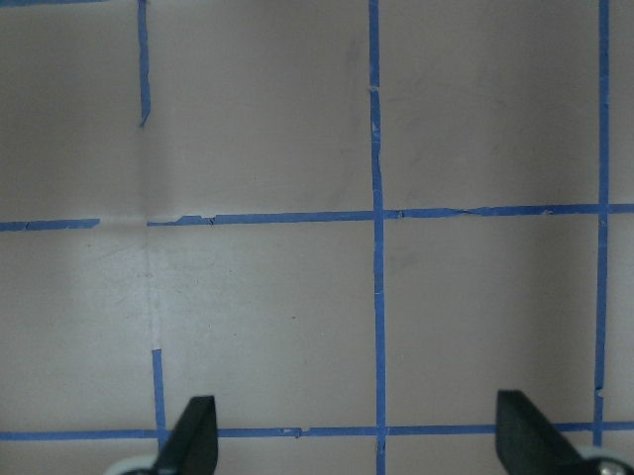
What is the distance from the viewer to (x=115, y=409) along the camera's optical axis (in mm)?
522

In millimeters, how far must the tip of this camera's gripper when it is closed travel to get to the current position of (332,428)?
389

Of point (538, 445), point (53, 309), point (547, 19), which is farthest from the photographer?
point (53, 309)

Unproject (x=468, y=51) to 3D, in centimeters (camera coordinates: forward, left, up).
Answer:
(47.2, -15.4, 19.3)

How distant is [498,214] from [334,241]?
177mm

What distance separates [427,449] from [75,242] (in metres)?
0.454

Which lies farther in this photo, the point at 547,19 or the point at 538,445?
the point at 547,19

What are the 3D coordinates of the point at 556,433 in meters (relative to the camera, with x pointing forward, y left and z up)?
(0.117, -0.061, -0.050)

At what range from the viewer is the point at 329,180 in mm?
490

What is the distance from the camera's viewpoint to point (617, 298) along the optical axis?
493mm

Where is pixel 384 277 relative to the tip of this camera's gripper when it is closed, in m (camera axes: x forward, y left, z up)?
(0.338, -0.060, 0.016)

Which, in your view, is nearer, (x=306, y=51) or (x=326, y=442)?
(x=306, y=51)

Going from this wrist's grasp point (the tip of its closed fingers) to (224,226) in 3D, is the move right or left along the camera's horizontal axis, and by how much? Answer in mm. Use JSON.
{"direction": "left", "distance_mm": 114}

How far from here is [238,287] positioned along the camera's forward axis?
1.656 ft

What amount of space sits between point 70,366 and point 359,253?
349mm

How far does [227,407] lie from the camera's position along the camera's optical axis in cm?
51.8

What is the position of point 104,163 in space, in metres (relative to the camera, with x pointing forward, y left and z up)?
(0.496, 0.230, 0.081)

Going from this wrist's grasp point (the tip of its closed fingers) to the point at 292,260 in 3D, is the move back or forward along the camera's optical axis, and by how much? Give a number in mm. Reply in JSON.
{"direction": "forward", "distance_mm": 340}

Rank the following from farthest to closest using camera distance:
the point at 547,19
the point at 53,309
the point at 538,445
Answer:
the point at 53,309 > the point at 547,19 > the point at 538,445

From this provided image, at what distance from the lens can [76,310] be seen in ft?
1.682

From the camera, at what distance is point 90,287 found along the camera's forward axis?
510mm

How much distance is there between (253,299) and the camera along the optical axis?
506 mm

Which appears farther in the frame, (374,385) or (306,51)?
(374,385)

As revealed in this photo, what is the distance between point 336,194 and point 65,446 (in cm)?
42.4

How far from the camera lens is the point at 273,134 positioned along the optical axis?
0.487 m

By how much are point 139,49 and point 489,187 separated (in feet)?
1.300

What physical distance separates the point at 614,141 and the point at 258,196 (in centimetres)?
37.8
